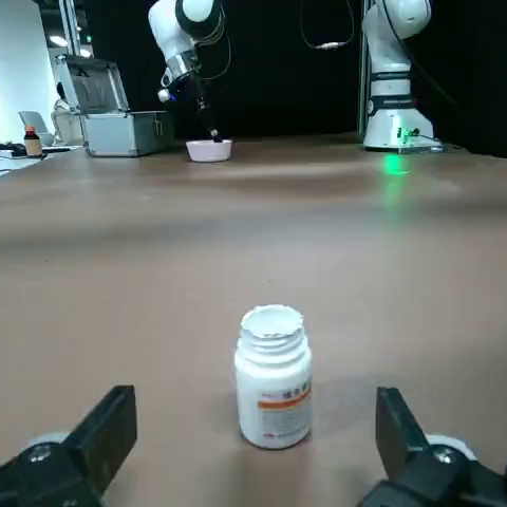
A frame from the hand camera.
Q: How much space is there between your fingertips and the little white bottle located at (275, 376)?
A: 0.011 metres
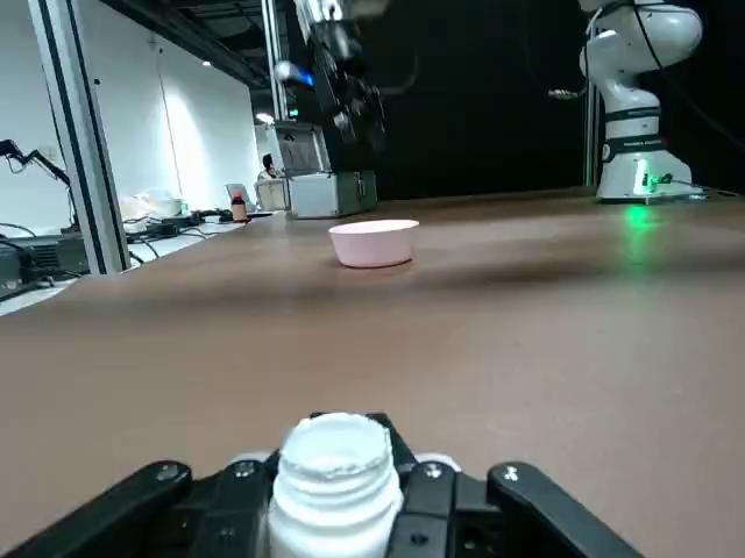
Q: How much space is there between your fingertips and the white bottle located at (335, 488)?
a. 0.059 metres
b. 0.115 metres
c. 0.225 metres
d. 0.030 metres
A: a.
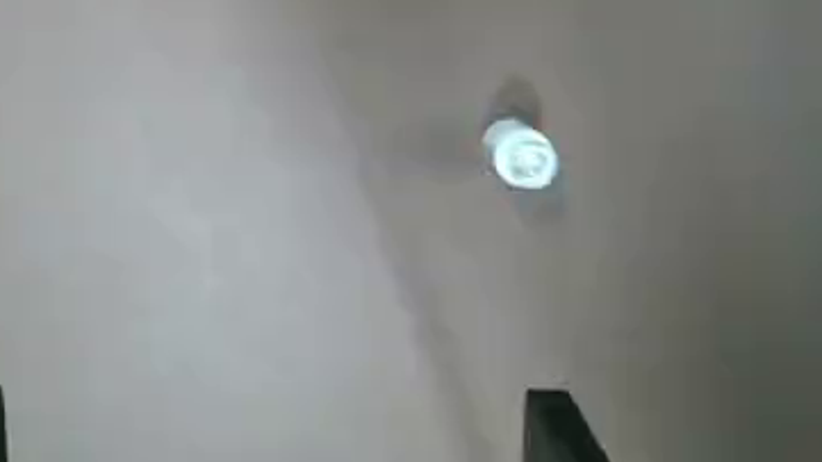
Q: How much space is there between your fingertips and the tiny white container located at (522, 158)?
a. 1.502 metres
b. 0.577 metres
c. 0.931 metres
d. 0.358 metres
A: d.
